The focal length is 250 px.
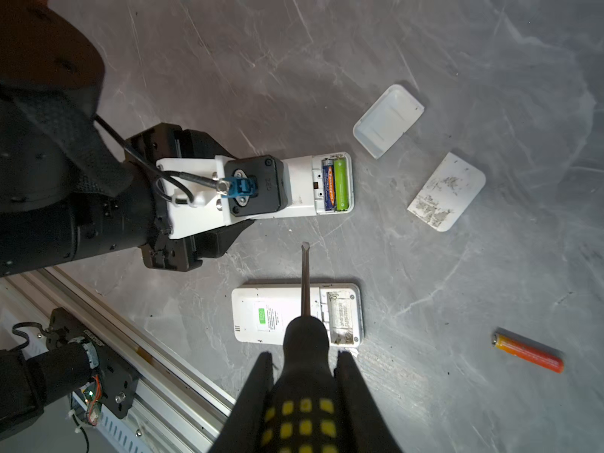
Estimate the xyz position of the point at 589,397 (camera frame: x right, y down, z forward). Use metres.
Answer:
(0.212, 0.118, 0.189)

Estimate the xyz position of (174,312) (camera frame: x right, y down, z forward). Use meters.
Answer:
(-0.165, 0.104, 0.335)

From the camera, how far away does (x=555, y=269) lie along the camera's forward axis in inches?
7.57

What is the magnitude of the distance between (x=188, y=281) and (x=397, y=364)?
25.3 cm

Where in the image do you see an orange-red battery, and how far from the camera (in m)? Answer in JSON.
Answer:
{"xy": [527, 352], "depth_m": 0.194}

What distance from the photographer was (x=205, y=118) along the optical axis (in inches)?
12.09

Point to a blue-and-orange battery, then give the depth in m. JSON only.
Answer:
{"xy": [328, 184], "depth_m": 0.235}

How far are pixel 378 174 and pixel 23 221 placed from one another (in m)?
0.24

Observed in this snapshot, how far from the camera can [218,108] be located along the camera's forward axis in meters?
0.30

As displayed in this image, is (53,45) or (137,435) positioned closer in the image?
(53,45)

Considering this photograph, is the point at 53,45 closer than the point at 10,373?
Yes

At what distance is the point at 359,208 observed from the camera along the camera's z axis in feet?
0.80

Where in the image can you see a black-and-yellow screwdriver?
(306, 274)

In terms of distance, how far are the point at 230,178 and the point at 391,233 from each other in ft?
0.53

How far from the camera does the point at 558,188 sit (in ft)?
0.62

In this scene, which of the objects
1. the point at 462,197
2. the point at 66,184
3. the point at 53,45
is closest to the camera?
the point at 53,45

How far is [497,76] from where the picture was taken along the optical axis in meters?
0.20

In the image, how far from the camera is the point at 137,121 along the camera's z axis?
0.35m

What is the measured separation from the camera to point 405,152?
227 mm

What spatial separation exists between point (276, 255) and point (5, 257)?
0.19 metres
